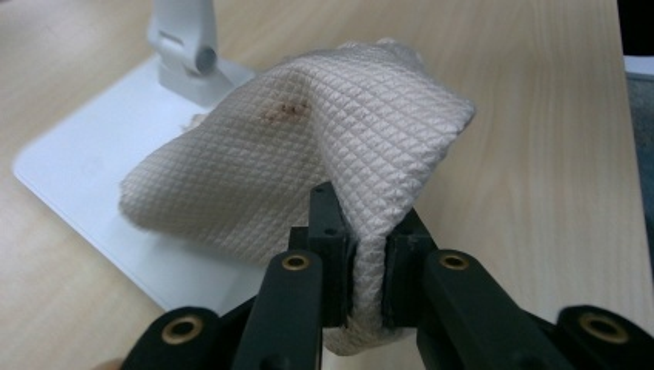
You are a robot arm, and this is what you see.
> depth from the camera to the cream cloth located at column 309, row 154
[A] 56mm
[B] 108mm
[B] 108mm
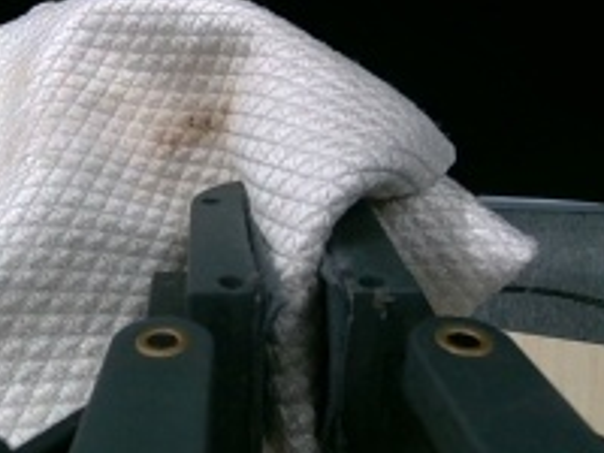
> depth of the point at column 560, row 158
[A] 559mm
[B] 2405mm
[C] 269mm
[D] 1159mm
[D] 1159mm
